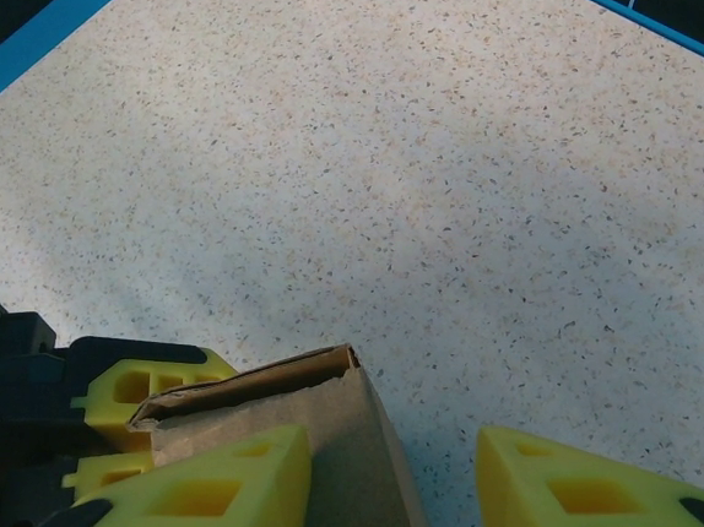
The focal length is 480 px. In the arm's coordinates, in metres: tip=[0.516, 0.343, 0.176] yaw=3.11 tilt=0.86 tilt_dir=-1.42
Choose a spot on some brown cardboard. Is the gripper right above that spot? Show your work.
Brown cardboard: at (364, 514)
Spot straight below the gripper: (393, 449)
Gap right in the picture ≈ -0.006 m
Gap up in the picture ≈ -0.012 m
Picture right, in the arm's axes = (cos(yaw), sin(yaw)) = (cos(3.11), sin(3.11)) = (-1.000, 0.032)
Picture up, in the arm's axes = (-sin(yaw), cos(yaw)) = (-0.032, -1.000)
Move = gap right × picture right + gap up × picture up = -0.006 × (-1.000, 0.032) + (-0.012) × (-0.032, -1.000) = (0.006, 0.012) m
Goal = tip + move = (0.516, 0.343) + (0.006, 0.012) = (0.522, 0.355) m
Distance to move = √(0.006² + 0.012²) = 0.013 m
Lined up (within 0.02 m)? 0.013 < 0.02, so yes
